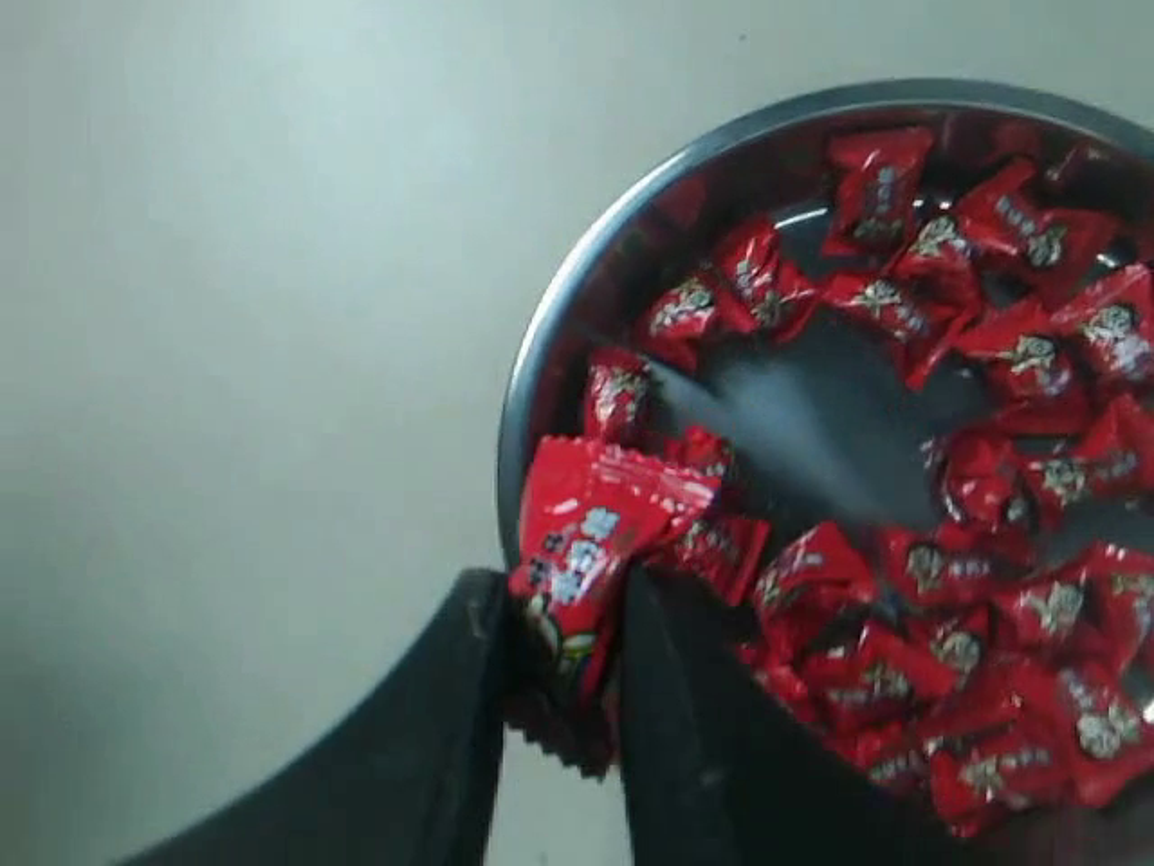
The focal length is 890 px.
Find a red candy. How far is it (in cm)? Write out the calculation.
Location: (879, 163)
Edges: (875, 252), (881, 131)
Apparent span = sqrt((881 - 875)^2 + (252 - 131)^2) = 121 px
Actual span ≈ 3.7 cm
Depth = focal length * actual span / apparent span = 890 * 3.7 / 121 = 27.2 cm
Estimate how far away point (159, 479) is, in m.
0.332
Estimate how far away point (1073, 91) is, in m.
0.286
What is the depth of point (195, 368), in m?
0.334
